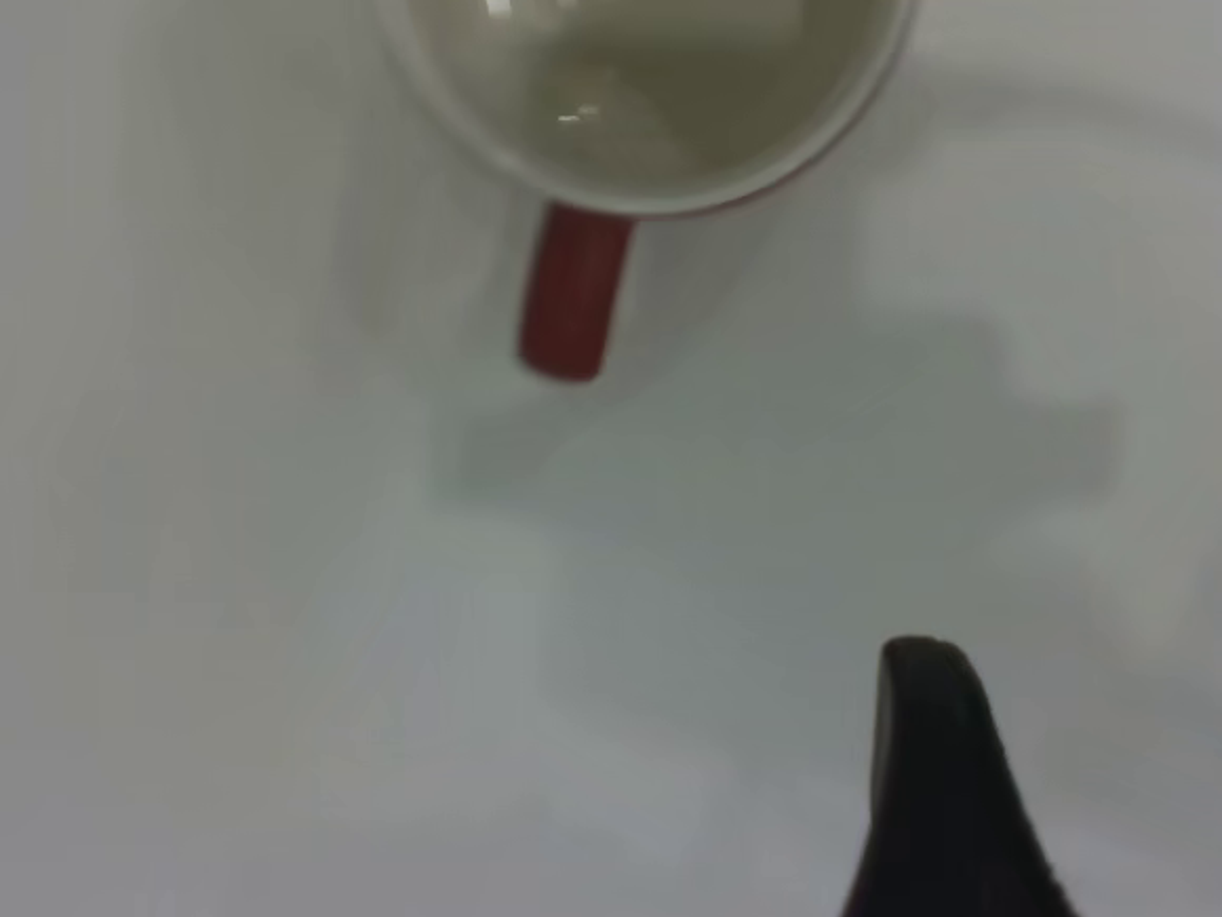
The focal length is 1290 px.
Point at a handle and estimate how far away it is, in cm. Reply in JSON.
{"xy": [582, 245], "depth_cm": 25.1}
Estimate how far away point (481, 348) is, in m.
0.264
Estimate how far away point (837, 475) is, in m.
0.272
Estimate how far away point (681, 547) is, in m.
0.277
